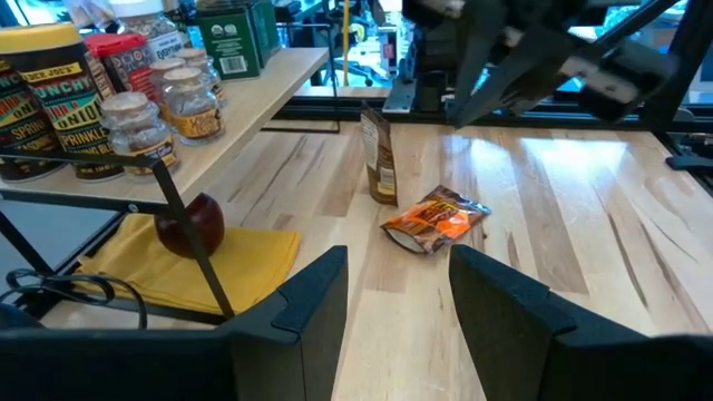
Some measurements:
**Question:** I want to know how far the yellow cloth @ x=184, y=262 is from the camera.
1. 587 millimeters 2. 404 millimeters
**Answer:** 2

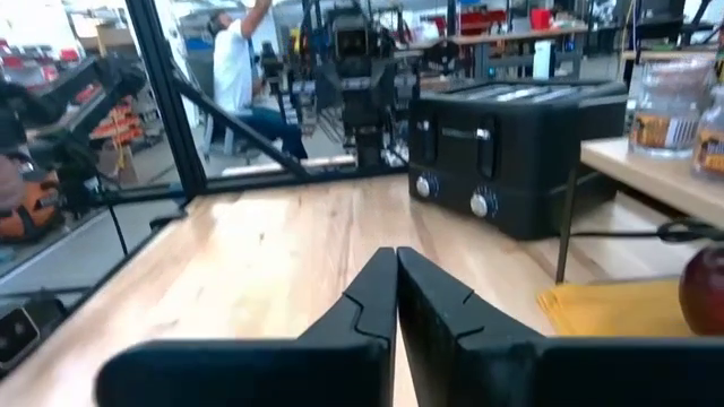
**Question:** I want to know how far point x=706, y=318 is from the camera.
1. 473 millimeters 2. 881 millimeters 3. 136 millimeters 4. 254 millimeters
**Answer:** 4

